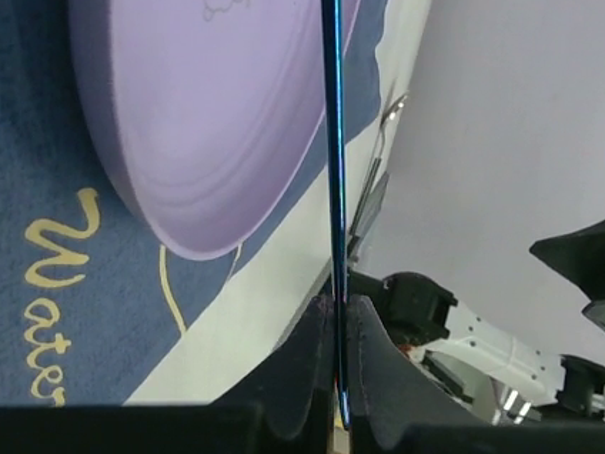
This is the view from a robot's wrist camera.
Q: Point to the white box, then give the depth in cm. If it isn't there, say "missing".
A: missing
Q: Hey, which is nearer the camera, the spot at x=324, y=190 or the spot at x=73, y=209?
A: Comparing the spot at x=324, y=190 and the spot at x=73, y=209, the smaller distance from the camera belongs to the spot at x=73, y=209.
Q: Find the real distance, not the image one, between the spot at x=374, y=144 and the plate located at x=203, y=54. If it isn't there, say "missing".
A: Taking depth into account, the spot at x=374, y=144 and the plate located at x=203, y=54 are 53.1 cm apart.
